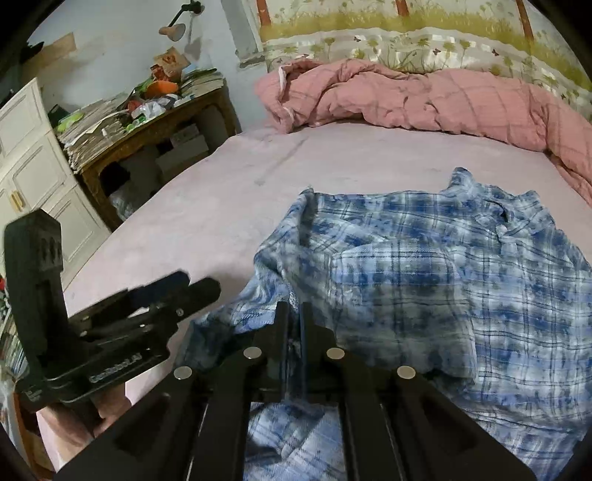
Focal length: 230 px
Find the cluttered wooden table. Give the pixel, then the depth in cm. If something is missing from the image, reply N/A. column 150, row 125, 77 cm
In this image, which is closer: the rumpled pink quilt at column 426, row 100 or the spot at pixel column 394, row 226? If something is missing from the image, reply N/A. The spot at pixel column 394, row 226
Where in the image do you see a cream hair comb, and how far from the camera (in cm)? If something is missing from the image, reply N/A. N/A
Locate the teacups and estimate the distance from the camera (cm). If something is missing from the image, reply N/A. N/A
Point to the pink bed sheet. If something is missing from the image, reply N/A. column 229, row 200
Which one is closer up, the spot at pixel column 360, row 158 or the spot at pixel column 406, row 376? The spot at pixel column 406, row 376
